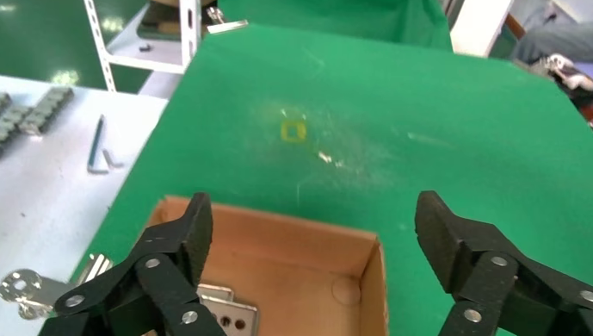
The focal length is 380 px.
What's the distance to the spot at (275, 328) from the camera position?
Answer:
28.7 cm
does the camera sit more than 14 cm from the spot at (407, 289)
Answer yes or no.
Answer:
Yes
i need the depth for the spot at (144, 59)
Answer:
142.0 cm
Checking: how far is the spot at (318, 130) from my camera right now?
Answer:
48.2 cm
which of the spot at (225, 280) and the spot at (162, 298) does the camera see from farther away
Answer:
The spot at (225, 280)
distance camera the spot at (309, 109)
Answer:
51.1 cm
